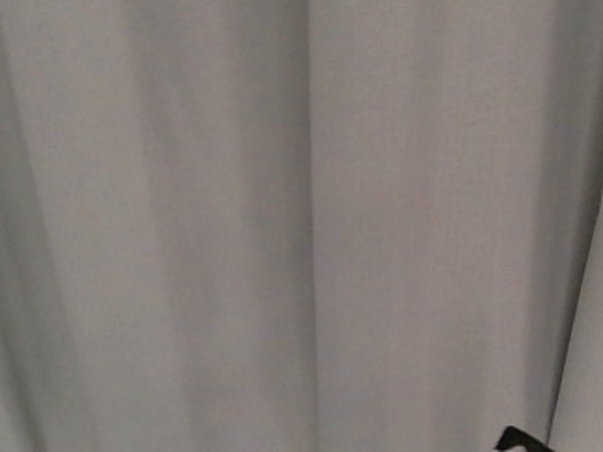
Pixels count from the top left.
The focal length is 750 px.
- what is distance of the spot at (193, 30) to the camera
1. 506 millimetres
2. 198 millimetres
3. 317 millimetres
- 3.
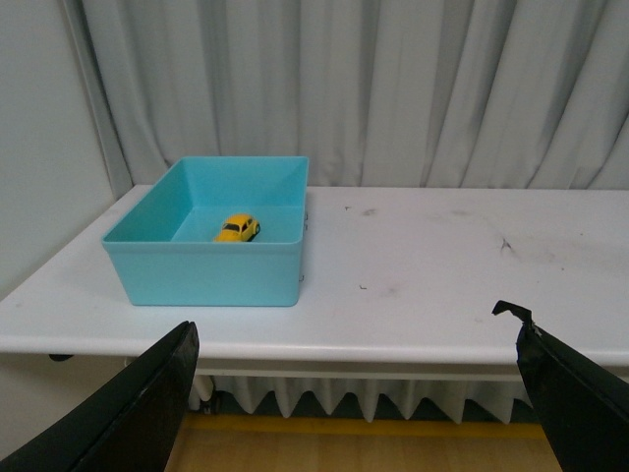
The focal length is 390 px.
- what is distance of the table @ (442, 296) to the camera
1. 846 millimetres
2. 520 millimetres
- 2.
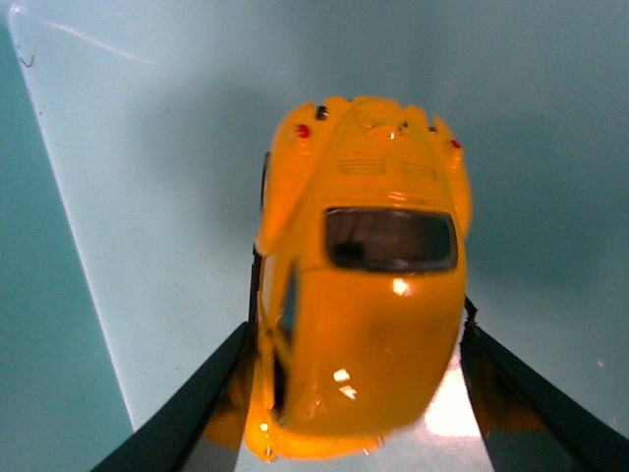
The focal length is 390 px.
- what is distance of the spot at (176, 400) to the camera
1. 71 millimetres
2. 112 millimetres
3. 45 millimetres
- 1.
